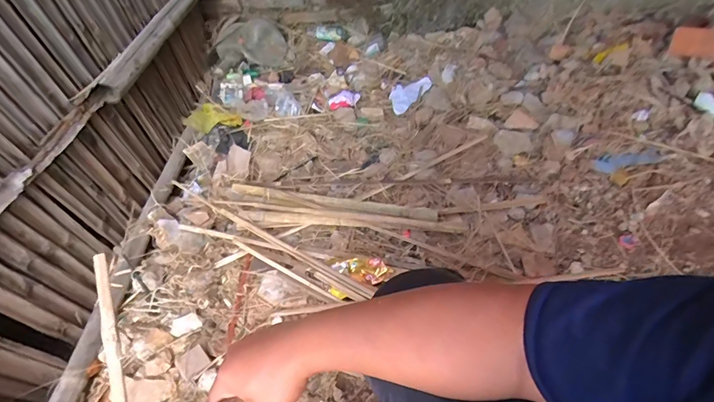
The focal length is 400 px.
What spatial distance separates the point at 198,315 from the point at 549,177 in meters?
0.92

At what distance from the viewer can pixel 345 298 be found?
876 millimetres

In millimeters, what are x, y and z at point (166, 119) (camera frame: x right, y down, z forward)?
(-580, -249, 1211)

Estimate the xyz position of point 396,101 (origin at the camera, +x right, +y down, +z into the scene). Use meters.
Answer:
(0.130, -0.325, 1.295)

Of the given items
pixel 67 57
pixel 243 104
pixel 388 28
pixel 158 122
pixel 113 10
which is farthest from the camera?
pixel 388 28

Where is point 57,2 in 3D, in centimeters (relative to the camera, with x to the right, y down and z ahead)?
(-65.7, -43.4, 87.2)

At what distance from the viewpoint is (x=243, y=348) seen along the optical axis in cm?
40.6

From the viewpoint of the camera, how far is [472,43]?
1.49 m

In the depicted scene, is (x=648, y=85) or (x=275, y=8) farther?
(x=275, y=8)

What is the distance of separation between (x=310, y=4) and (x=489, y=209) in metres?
1.10

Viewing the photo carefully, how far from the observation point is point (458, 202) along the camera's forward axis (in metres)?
1.00

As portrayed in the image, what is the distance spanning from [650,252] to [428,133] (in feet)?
2.06

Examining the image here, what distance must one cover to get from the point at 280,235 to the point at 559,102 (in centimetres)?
91.3

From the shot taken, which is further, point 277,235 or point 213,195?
point 213,195

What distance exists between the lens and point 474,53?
4.846 feet

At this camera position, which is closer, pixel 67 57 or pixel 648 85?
pixel 67 57

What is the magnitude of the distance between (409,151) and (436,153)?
0.260 feet

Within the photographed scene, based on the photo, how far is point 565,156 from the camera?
1090 mm

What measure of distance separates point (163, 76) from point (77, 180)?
49.2 centimetres

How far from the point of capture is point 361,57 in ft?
4.96

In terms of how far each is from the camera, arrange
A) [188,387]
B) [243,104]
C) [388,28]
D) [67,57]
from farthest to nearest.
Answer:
[388,28] > [243,104] > [67,57] > [188,387]

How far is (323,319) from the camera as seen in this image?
1.302ft

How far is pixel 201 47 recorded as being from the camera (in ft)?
4.82
